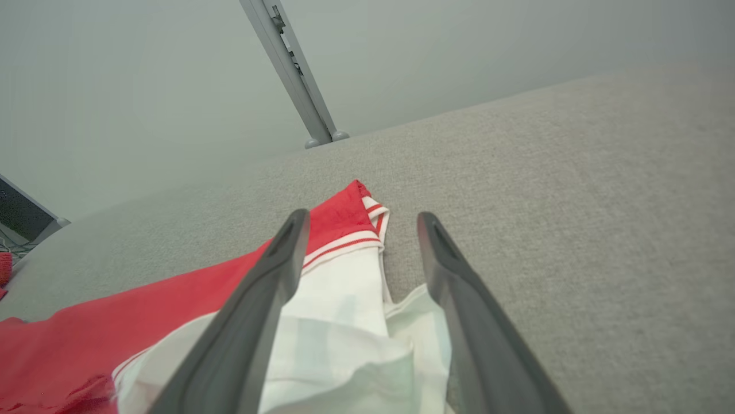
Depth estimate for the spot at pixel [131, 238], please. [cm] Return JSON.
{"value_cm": 32.5}
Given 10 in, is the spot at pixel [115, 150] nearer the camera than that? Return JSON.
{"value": false}
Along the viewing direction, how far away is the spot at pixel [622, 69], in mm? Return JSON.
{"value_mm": 280}
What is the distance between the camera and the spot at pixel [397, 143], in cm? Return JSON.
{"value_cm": 29.1}
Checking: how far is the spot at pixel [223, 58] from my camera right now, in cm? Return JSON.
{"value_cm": 54.0}
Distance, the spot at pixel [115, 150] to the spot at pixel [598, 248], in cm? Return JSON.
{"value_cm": 97.0}
